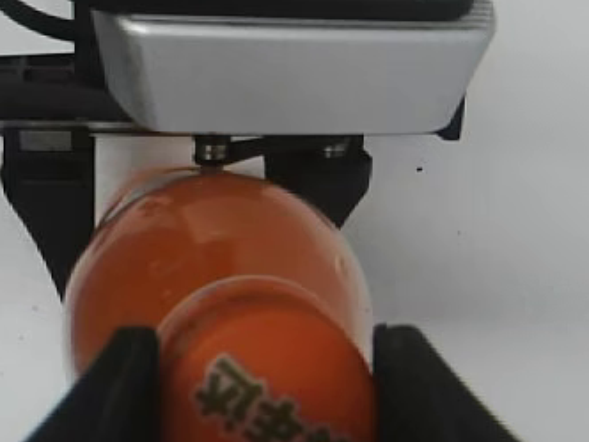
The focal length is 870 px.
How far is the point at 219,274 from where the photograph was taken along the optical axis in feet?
0.446

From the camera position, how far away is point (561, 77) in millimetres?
370

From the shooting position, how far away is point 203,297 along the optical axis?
0.119 meters

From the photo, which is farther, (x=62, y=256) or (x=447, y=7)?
(x=62, y=256)

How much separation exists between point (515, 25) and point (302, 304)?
0.926ft

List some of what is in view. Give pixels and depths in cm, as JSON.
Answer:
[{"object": "orange cap", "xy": [265, 428], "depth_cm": 10.7}]

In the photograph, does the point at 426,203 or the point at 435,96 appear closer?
the point at 435,96

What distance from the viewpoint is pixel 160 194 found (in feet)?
0.566

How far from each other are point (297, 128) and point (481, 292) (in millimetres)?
223

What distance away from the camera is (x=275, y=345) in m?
0.109

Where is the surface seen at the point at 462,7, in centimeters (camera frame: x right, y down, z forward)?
(3.1, -4.0, 16.3)

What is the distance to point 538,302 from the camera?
1.222 feet

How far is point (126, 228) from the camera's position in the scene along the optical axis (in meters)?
0.164

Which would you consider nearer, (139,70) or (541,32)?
(139,70)

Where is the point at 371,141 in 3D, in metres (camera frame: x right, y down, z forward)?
(0.032, -0.033, 0.358)

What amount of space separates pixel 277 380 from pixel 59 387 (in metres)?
0.248

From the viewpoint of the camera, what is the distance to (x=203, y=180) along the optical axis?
0.576 feet

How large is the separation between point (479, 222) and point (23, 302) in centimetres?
18.7
